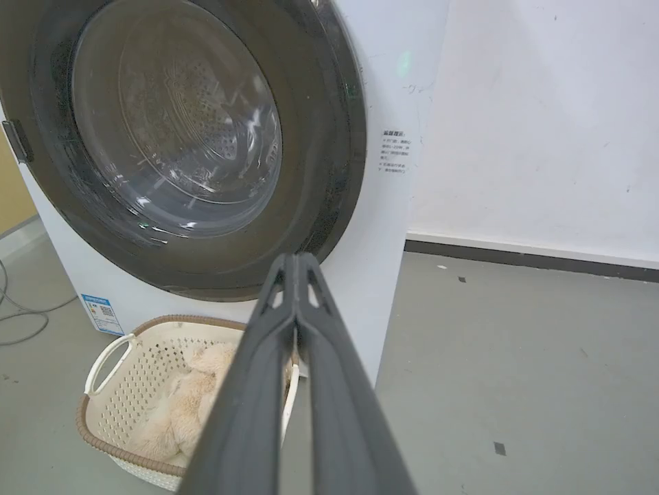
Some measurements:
Input: Is the cream woven basket at (127, 405) at a shallower depth than the washing machine at (387, 83)? Write 1 for yes and 0 for no.
Output: 0
Input: Verify: point (32, 105) has smaller depth from the camera than point (0, 295). Write 1 for yes and 0 for no.
Output: 1
Input: Give me the depth of point (396, 212). Roughly is fine.
Output: Point (396, 212) appears at a camera distance of 16 inches.
Input: Estimate depth: point (526, 365). Roughly is fine.
Output: The photo places point (526, 365) at a depth of 29 inches.
Input: Estimate how far from the lens point (31, 249) is. Roughly is fine.
Output: From the look of it, point (31, 249) is 40 inches from the camera.
Input: How distant is the washing machine at (387, 83) from the cream woven basket at (127, 405)? Roughly is fine.
Output: The washing machine at (387, 83) lies at a distance from the cream woven basket at (127, 405) of about 24 inches.
Input: How far apart, point to point, are point (29, 96) and point (398, 350)? Roughly is fine.
Output: The actual distance between point (29, 96) and point (398, 350) is close to 31 inches.
